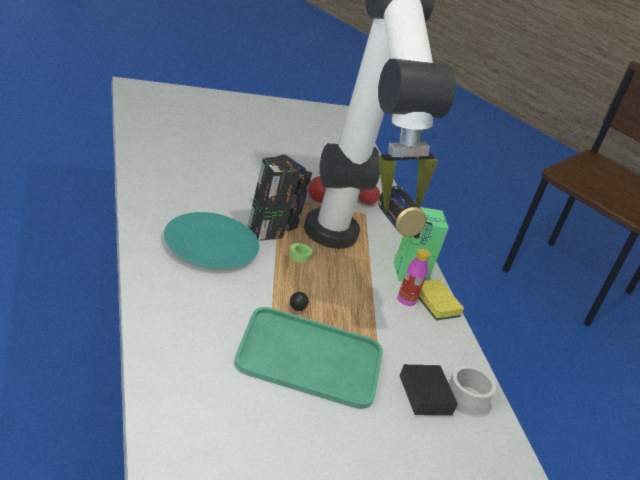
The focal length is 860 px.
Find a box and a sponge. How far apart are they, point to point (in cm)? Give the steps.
Box: pixel (273, 197), depth ≈ 202.5 cm
Sponge: pixel (439, 300), depth ≈ 201.2 cm
Offset in the image plane ≈ 45.7 cm
Depth offset = 202.5 - 201.2 = 1.3 cm
Total distance = √(offset in the image plane² + depth offset²) = √(45.7² + 1.3²) = 45.7 cm
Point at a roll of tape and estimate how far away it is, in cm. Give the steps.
Position in the image: (475, 382)
Edge pixels: (450, 380), (490, 399)
Span in the image = √((490 - 450)² + (399 - 380)²) = 44 px
Physical span ≈ 8.7 cm
Distance = focal length · physical span / span in the image = 860 · 8.7 / 44 = 170.0 cm
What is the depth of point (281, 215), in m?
2.071
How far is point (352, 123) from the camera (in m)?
1.987
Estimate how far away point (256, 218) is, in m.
2.082
